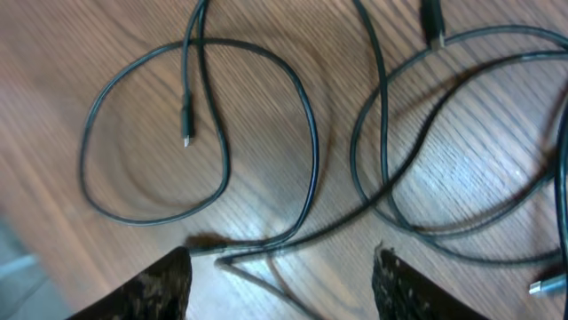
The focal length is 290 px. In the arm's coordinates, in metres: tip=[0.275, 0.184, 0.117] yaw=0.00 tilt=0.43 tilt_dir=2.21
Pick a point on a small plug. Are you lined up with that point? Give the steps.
Small plug: pixel (188, 125)
Going straight down, the gripper lands at: (327, 189)
Error right in the image ≈ -0.110 m
Error up in the image ≈ 0.046 m
Image right, in the arm's axes = (cos(yaw), sin(yaw)) = (cos(0.00), sin(0.00)) = (1.000, 0.000)
Image up, in the arm's axes = (-sin(yaw), cos(yaw)) = (0.000, 1.000)
Move = error right × image right + error up × image up = -0.110 × (1.000, 0.000) + 0.046 × (0.000, 1.000) = (-0.110, 0.046) m
Target = tip + move = (0.275, 0.184) + (-0.110, 0.046) = (0.165, 0.230) m
Distance to move = √((-0.110)² + 0.046²) = 0.119 m
Lined up (within 0.02 m)? 0.119 ≥ 0.02, so no
